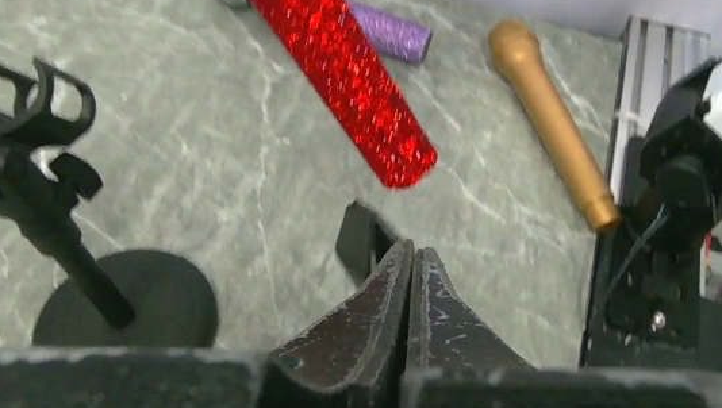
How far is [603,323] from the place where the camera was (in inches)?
16.58

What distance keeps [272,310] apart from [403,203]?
5.33 inches

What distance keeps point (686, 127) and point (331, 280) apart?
0.270 metres

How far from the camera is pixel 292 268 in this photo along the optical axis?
17.90 inches

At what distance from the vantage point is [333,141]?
1.720 feet

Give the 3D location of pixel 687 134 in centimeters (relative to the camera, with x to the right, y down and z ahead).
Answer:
(20.8, -4.4, 34.6)

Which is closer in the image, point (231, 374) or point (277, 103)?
point (231, 374)

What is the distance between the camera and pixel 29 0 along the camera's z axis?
0.623 m

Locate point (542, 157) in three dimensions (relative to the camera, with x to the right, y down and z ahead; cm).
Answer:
(16.7, -4.3, 51.7)

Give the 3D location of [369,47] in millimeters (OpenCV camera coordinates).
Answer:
(5, -80, 299)

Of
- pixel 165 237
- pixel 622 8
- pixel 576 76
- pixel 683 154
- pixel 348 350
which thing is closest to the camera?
pixel 348 350

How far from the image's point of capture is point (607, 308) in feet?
1.385

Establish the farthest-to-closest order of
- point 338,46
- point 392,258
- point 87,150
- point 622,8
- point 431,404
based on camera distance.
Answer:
point 622,8 → point 87,150 → point 338,46 → point 392,258 → point 431,404

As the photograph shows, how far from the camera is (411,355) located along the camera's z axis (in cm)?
8.2

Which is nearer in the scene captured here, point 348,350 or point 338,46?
point 348,350

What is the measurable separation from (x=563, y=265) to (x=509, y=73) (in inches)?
7.82

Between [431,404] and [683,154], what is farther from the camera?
[683,154]

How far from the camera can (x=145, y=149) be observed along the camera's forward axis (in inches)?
20.43

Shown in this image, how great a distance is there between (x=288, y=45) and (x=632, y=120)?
1.278ft

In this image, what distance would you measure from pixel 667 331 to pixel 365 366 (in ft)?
1.343

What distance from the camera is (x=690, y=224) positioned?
1.273 feet

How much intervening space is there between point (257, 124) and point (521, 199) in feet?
0.793

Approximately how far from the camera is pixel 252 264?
45.7cm
